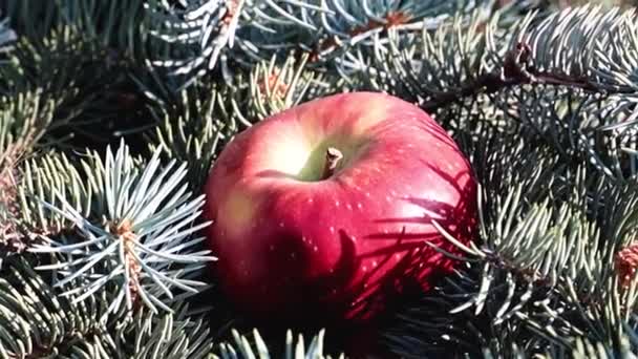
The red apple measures 0.08 meters across.
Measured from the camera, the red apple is 0.47 meters away.
